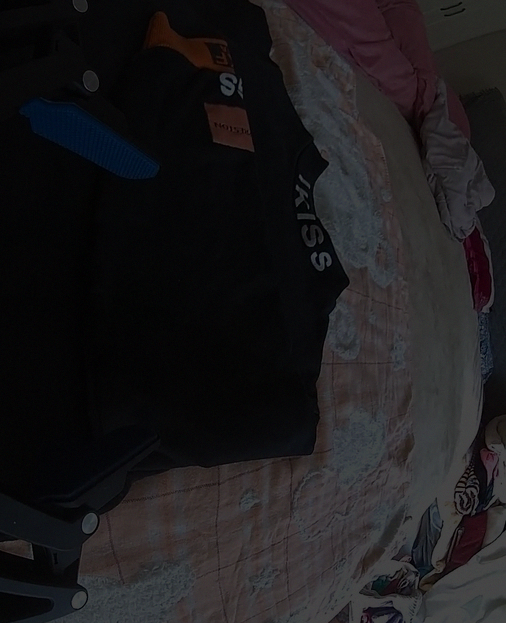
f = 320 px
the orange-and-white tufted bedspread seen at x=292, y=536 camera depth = 234 mm
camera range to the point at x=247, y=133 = 233 mm
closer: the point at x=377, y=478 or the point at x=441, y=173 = The point at x=377, y=478
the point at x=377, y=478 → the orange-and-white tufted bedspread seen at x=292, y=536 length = 179 mm
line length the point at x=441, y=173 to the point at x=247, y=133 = 922 mm
